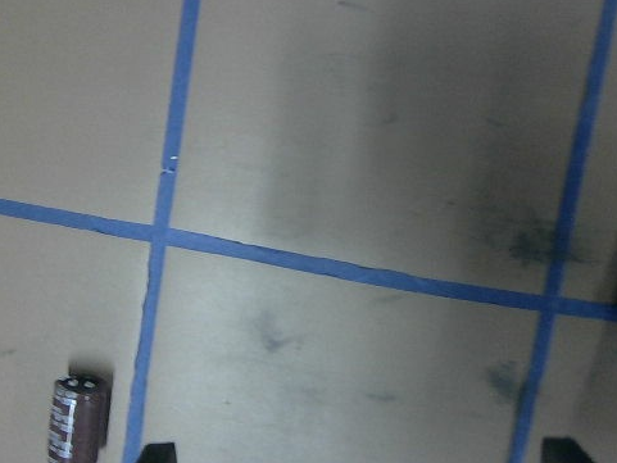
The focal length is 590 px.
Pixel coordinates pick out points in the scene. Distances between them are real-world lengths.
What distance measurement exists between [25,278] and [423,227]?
24.9cm

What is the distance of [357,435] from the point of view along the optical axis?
37.6cm

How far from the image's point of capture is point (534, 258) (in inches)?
14.14

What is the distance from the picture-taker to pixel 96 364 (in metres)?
0.375

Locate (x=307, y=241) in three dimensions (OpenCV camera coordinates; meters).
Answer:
(-0.001, 0.006, 0.363)

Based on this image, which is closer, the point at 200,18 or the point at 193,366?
the point at 200,18

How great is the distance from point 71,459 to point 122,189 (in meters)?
0.165

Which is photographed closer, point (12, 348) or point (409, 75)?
point (409, 75)

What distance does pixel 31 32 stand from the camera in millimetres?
353

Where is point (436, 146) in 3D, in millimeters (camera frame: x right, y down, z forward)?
(77, -51, 355)

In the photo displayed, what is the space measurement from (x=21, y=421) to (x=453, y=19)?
14.42 inches

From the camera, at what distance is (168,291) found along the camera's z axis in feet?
1.210

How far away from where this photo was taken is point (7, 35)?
0.353 metres

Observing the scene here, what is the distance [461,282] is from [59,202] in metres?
0.251

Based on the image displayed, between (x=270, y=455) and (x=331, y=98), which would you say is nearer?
(x=331, y=98)

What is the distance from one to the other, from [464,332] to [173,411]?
19.0 centimetres

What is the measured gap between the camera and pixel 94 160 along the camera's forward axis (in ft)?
1.182

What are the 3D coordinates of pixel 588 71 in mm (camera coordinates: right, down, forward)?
(163, -94, 346)

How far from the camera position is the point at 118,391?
377mm

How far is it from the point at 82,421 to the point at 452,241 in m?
0.246

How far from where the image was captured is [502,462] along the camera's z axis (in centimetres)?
37.6
